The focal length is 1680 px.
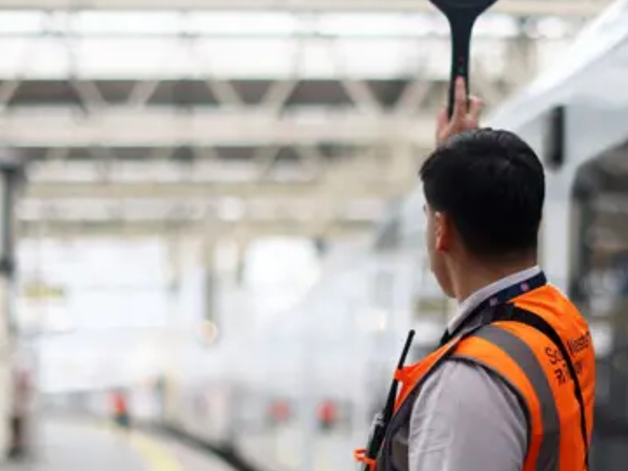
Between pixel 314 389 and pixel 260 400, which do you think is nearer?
pixel 314 389

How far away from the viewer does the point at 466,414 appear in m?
2.12

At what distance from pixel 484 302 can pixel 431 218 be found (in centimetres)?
15

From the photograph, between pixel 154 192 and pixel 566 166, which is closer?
pixel 566 166

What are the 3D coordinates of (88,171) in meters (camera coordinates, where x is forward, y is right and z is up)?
(34.29, -4.59, 1.30)

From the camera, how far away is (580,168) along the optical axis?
16.0 ft

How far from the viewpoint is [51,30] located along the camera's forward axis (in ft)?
61.5

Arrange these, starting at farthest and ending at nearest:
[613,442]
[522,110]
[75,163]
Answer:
[75,163], [522,110], [613,442]

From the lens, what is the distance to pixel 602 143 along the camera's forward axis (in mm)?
4600

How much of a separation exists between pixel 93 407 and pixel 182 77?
36.6 meters

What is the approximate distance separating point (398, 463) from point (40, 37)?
1735 cm

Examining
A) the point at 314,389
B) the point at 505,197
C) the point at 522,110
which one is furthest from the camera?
the point at 314,389

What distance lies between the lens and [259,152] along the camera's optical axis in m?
32.1

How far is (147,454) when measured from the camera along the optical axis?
26.1 m

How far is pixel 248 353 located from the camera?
2158 centimetres

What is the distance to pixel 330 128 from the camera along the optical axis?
75.6 feet

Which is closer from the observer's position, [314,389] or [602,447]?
[602,447]

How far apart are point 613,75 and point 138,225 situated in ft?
140

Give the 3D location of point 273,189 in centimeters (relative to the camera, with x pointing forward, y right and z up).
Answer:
(3441, -84, 95)

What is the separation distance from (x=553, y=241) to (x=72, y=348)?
48.3m

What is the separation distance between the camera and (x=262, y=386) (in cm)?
1905

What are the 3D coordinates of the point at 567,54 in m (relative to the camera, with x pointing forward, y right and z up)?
(5.34, 0.81, 0.58)

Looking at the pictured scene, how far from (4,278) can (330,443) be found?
873cm
